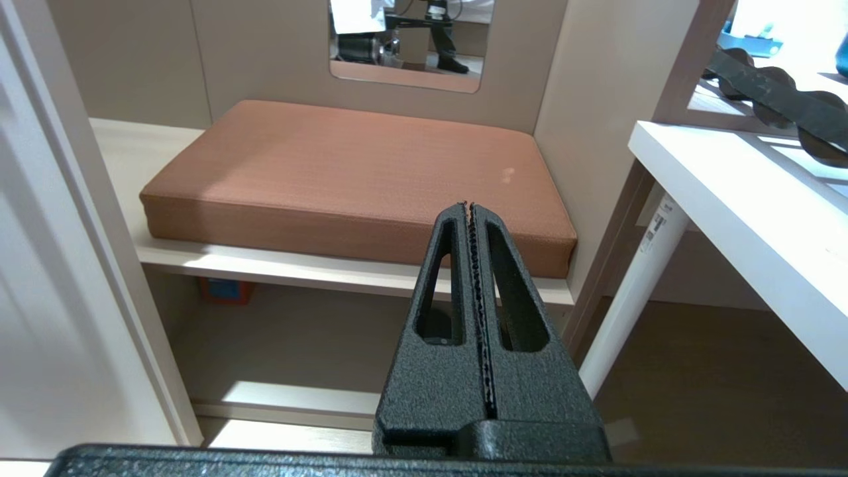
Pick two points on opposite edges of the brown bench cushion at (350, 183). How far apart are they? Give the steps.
True span ≈ 66.4 cm
Opposite edges: (167, 164), (562, 205)
Apparent span = √((562 − 167)² + (205 − 164)²) = 397 px
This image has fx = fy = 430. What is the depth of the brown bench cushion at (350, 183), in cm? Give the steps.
Depth = focal length × true span / apparent span = 430 × 66.4 / 397 = 71.9 cm
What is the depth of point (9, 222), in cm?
49.2
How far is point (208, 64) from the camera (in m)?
0.94
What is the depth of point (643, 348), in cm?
116.6
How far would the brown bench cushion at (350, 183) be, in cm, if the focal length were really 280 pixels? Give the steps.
Depth = focal length × true span / apparent span = 280 × 66.4 / 397 = 46.8 cm
